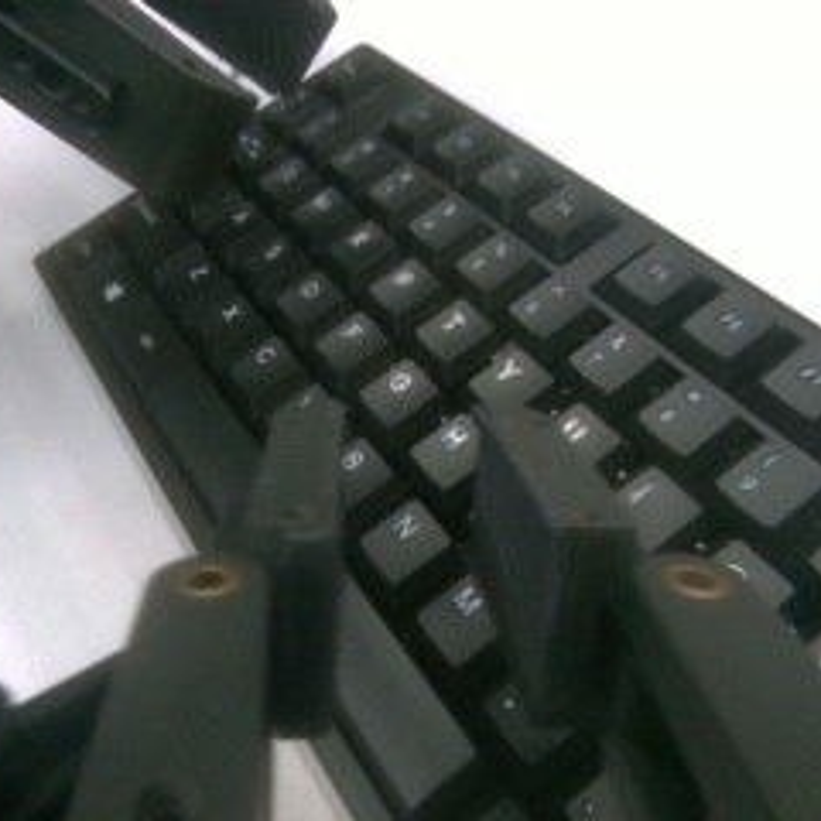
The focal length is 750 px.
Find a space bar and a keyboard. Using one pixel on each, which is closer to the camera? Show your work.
Space bar: at (401, 733), depth ≈ 12.6 cm
Keyboard: at (408, 275), depth ≈ 17.8 cm
Comparison: 12.6 < 17.8
Answer: space bar
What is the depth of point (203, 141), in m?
0.120
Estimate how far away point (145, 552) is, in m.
0.178
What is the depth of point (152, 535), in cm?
18.0
